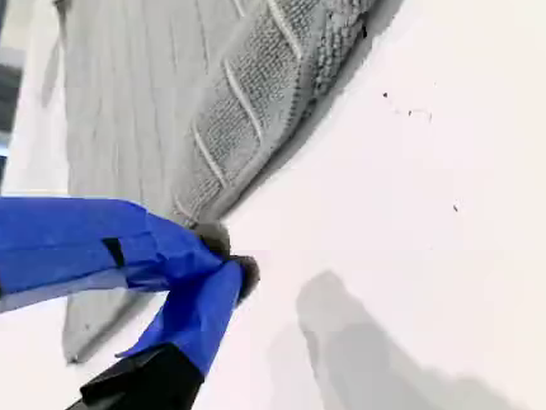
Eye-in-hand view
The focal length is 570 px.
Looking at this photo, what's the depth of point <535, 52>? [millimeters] 109 millimeters
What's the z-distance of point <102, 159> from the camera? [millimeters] 314 millimeters
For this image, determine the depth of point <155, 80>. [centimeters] 25.5 centimeters
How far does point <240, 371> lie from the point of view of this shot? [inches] 7.0 inches
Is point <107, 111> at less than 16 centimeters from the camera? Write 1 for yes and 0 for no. 0
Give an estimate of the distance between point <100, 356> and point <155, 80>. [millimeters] 143 millimeters
